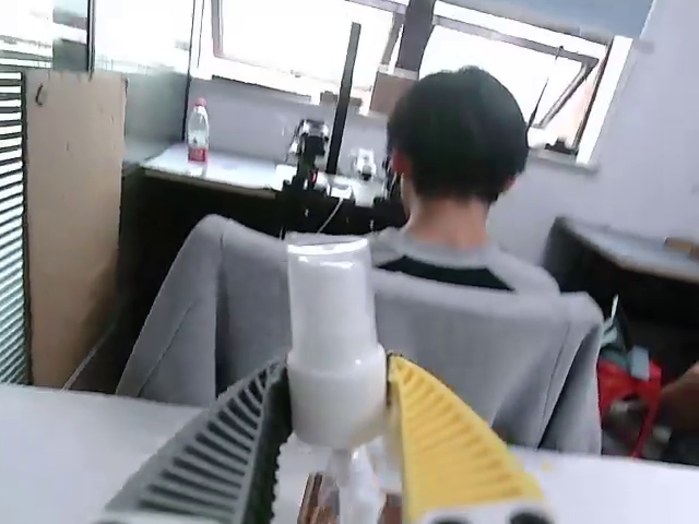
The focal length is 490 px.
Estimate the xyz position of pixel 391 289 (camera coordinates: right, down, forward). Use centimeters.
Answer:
(4.2, 2.7, 50.9)

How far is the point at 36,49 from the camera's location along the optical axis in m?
0.874

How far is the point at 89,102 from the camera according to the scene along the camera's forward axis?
109.4cm

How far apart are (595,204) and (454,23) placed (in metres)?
1.041

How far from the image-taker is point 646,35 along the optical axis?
2.068m

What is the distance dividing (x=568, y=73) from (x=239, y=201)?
1.553m

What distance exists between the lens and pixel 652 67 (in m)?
2.100

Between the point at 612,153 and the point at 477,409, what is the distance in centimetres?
206.5

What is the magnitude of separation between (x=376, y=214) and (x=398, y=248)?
65.9 centimetres

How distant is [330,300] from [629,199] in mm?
2565

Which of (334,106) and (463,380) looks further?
(334,106)

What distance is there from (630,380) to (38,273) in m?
1.812

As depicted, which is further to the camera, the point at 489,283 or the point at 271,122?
the point at 271,122

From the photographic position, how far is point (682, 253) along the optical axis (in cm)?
210.1

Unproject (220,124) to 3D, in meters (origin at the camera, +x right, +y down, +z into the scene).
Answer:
(-0.578, -0.614, 2.186)

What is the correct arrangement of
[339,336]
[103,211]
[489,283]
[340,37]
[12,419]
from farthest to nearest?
[340,37]
[103,211]
[489,283]
[12,419]
[339,336]

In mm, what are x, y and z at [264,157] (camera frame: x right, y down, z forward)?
(-385, -475, 2211)

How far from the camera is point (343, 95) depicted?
1.646 metres

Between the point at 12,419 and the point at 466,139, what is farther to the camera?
the point at 466,139

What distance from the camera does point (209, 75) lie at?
2134mm

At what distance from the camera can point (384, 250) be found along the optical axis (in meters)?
0.615

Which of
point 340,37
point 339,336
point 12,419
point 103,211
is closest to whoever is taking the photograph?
point 339,336

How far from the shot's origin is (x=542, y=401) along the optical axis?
0.577 m
